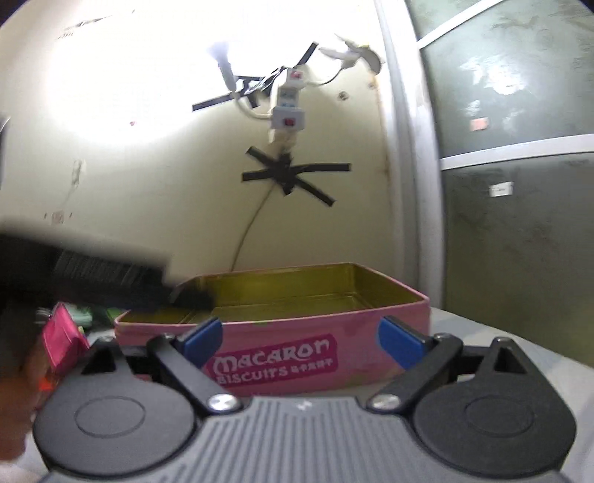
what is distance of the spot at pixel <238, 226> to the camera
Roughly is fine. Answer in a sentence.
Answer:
Seen from the camera, the spot at pixel <238, 226> lies at a depth of 20 inches.
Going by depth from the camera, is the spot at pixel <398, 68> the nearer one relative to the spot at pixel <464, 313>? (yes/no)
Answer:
No
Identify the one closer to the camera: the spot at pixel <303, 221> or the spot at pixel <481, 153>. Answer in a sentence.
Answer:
Measured from the camera, the closer of the spot at pixel <303, 221> and the spot at pixel <481, 153> is the spot at pixel <481, 153>.
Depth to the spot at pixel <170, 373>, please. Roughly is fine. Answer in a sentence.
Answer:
Looking through the camera, the spot at pixel <170, 373> is about 3 inches away.
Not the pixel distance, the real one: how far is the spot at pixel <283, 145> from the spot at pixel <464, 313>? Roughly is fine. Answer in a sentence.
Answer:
A straight line from the spot at pixel <283, 145> to the spot at pixel <464, 313> would be 18 inches long.
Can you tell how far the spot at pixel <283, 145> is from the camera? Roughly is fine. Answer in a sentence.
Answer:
In camera coordinates, the spot at pixel <283, 145> has a depth of 19 inches.
